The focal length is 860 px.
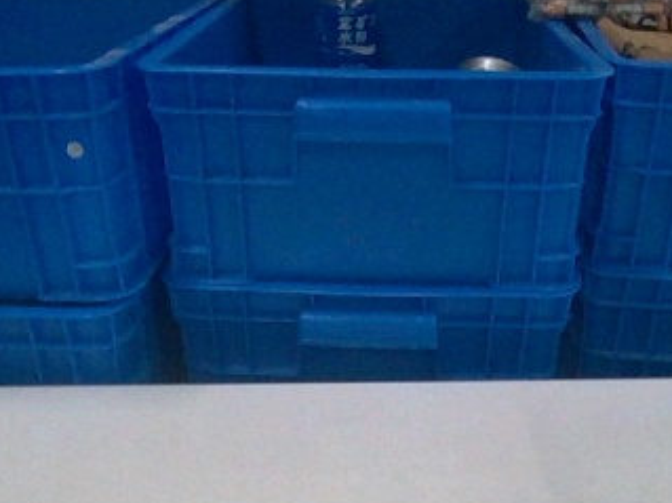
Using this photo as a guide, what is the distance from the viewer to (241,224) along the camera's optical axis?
2.050 feet

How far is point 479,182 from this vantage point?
1.975 ft

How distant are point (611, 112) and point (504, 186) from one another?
0.100 meters

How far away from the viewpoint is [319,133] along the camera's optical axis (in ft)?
1.895

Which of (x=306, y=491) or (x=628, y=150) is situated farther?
(x=628, y=150)

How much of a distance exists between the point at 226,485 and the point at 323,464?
6.1 centimetres

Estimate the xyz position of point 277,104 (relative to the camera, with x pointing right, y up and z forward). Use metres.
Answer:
(-0.038, 0.096, 0.584)

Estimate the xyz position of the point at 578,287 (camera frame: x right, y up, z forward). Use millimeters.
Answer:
(182, -27, 634)

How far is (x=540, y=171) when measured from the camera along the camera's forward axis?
0.598m

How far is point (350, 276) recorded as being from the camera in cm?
63.7

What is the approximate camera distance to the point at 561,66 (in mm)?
678

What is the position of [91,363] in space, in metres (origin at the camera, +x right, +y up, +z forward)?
(-0.174, -0.081, 0.616)

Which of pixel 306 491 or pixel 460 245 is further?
pixel 460 245

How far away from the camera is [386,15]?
37.88 inches

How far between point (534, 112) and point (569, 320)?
0.692 feet

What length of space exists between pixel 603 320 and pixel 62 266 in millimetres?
413

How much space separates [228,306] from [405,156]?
0.574 feet

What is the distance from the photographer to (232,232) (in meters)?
0.629

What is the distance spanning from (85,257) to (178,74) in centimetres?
13.7

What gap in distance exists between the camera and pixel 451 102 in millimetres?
576

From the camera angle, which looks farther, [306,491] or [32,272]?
[32,272]
